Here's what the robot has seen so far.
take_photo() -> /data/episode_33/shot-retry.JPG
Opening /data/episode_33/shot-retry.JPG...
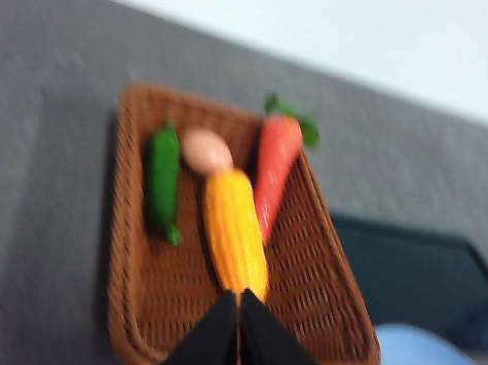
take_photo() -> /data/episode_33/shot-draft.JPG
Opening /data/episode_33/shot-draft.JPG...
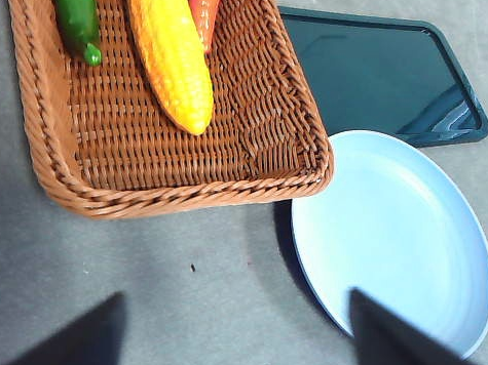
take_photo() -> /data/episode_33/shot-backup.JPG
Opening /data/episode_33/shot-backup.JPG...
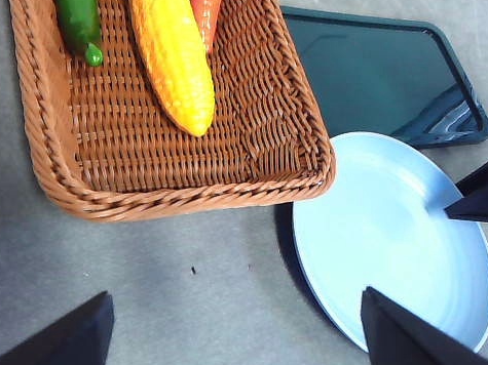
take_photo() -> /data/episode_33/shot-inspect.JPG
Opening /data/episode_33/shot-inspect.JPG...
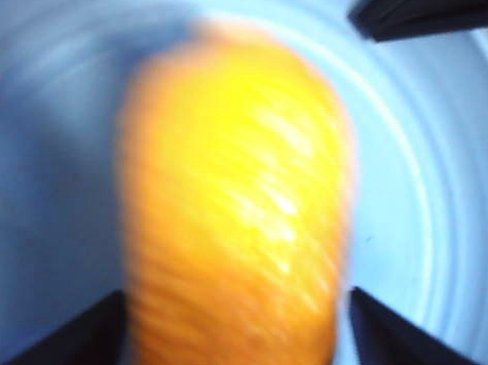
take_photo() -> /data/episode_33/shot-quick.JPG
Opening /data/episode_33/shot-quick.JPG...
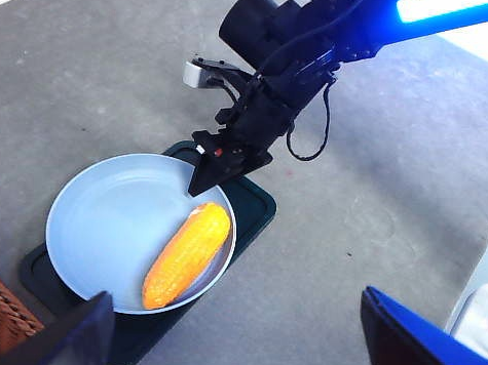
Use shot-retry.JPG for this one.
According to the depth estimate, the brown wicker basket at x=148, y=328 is 33 centimetres from the camera.
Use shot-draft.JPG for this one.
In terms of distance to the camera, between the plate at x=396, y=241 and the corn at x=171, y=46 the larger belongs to the plate.
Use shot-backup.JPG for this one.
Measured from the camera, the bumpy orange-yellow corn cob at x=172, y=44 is 32 centimetres away.
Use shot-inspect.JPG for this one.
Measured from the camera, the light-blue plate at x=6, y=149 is 13 centimetres away.
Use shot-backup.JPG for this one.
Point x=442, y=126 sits 51 centimetres from the camera.
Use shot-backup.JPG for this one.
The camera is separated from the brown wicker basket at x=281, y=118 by 35 centimetres.
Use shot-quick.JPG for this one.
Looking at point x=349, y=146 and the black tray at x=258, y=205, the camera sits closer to the black tray at x=258, y=205.
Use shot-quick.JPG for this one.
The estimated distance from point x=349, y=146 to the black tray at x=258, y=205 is 18 centimetres.
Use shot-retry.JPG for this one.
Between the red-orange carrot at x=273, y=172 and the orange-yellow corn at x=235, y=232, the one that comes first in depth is the orange-yellow corn.
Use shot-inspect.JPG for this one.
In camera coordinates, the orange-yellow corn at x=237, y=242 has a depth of 11 centimetres.
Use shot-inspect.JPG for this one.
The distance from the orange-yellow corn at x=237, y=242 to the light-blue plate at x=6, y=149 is 7 centimetres.
